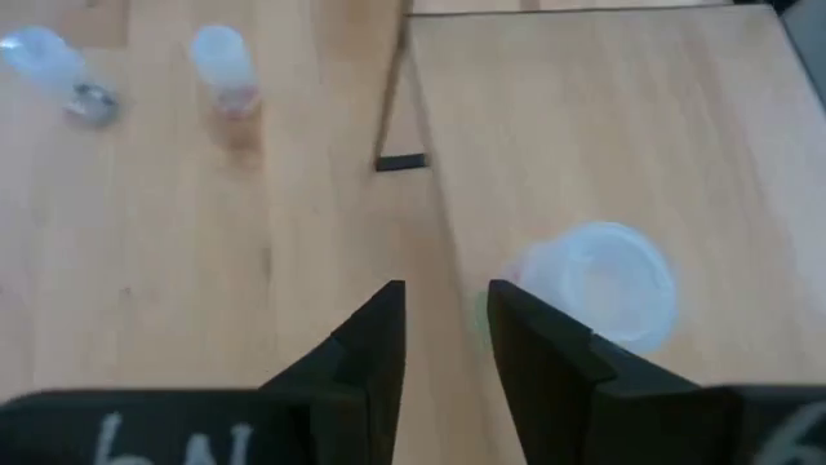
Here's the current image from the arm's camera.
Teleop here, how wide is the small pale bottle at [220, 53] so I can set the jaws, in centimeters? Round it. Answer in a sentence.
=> The span of the small pale bottle at [220, 53] from edge to edge is 3 centimetres.
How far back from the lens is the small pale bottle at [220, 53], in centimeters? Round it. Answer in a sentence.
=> The distance from the camera to the small pale bottle at [220, 53] comes out to 26 centimetres.
